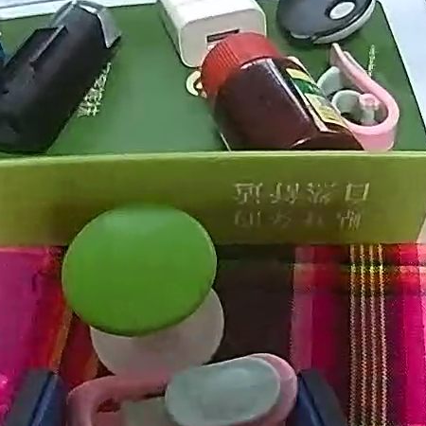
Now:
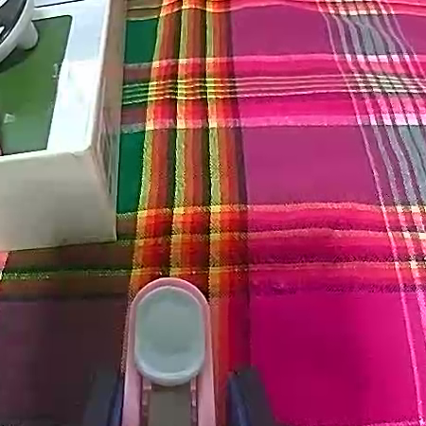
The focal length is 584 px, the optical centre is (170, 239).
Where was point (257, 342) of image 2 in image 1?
out of view
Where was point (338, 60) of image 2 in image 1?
out of view
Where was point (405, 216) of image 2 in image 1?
out of view
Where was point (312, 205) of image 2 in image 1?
out of view
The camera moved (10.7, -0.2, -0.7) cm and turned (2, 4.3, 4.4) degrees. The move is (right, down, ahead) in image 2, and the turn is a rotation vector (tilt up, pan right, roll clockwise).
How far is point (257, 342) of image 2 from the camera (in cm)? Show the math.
Match in image 1: out of view, so can't triangulate
Depth by eye: about 13.5 cm
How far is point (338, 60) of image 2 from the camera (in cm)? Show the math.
Match in image 1: out of view, so can't triangulate
Depth by eye: about 20.2 cm
